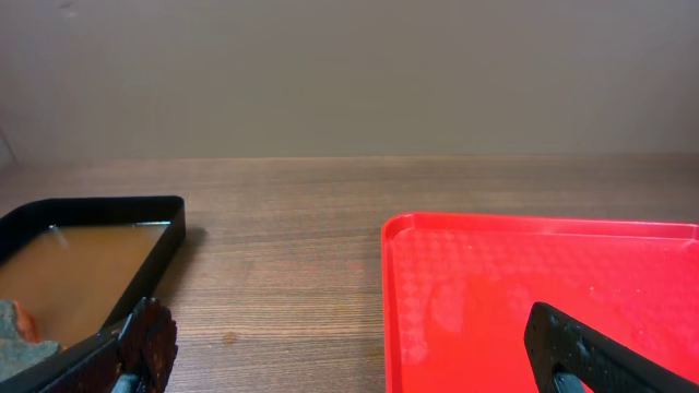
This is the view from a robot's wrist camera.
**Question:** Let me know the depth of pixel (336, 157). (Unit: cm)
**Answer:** 61.0 centimetres.

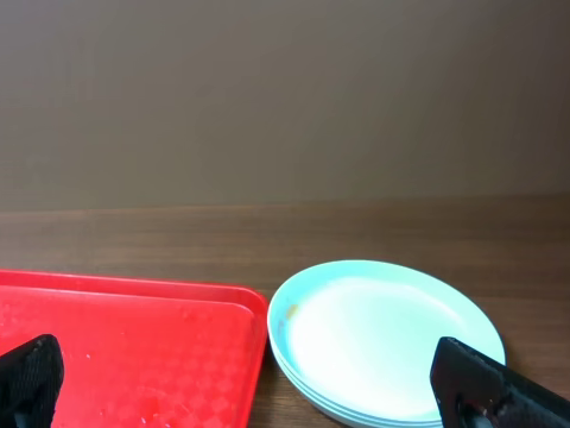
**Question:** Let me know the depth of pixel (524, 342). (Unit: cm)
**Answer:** 34.9 centimetres.

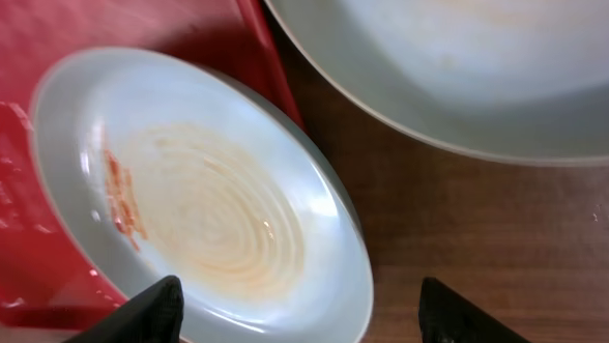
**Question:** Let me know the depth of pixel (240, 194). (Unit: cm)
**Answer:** 16.8 centimetres.

